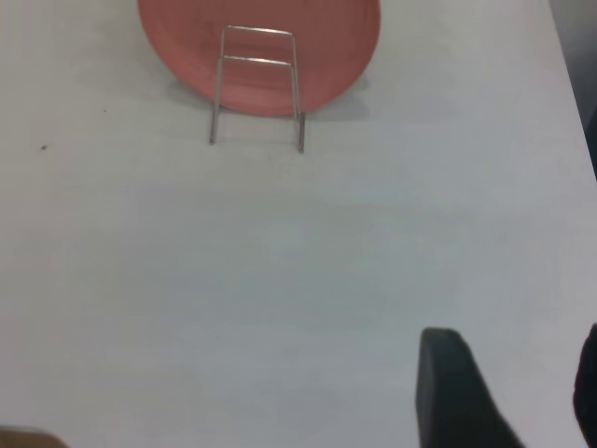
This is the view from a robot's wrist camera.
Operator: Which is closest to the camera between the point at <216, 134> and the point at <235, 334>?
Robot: the point at <235, 334>
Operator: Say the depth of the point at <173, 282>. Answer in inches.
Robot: about 18.2 in
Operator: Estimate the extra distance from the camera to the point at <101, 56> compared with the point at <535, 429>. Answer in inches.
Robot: about 6.8 in
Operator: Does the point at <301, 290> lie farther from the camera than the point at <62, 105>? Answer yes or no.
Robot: no
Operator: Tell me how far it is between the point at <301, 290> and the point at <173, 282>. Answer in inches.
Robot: about 4.1 in
